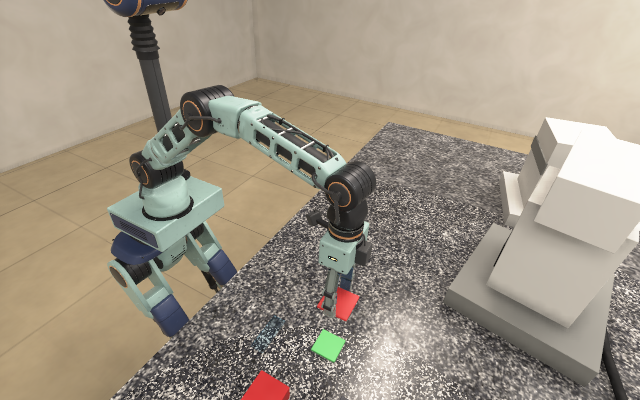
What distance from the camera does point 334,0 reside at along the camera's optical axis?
170.64 inches

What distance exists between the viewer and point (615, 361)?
0.903 metres

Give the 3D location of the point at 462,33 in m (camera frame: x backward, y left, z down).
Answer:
(-3.841, -1.639, -1.916)

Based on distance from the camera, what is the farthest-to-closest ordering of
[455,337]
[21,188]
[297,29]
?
1. [297,29]
2. [21,188]
3. [455,337]

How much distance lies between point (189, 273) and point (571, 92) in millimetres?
4201

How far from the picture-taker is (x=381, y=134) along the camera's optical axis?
2.031 m

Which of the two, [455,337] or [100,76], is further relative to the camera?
[100,76]

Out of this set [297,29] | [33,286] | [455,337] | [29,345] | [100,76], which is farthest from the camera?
[297,29]

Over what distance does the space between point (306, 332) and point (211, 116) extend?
2.060 feet

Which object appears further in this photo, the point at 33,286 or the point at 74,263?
the point at 74,263

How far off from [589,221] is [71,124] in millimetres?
4035

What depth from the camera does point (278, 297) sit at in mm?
1025

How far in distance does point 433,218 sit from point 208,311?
0.925 metres

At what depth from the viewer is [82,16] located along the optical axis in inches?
121.07

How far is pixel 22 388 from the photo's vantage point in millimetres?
1506

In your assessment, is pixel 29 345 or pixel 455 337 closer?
pixel 455 337

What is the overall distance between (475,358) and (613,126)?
13.292ft

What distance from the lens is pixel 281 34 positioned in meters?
4.932

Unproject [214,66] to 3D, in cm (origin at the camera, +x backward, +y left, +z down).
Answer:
(-465.4, 147.1, -186.1)

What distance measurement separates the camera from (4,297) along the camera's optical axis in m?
1.888

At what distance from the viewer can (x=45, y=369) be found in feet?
5.175

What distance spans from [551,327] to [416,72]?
156.63 inches

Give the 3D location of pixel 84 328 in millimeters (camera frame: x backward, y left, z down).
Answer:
(-1755, 1238, 676)
